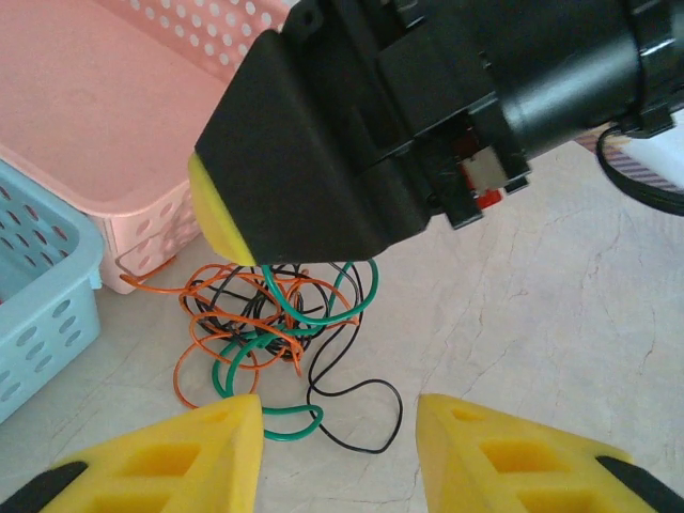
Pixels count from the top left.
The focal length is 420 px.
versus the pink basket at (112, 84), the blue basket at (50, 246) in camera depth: closer
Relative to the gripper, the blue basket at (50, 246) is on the left.
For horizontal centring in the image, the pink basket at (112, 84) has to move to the right.
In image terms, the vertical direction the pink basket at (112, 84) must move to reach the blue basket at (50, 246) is down.
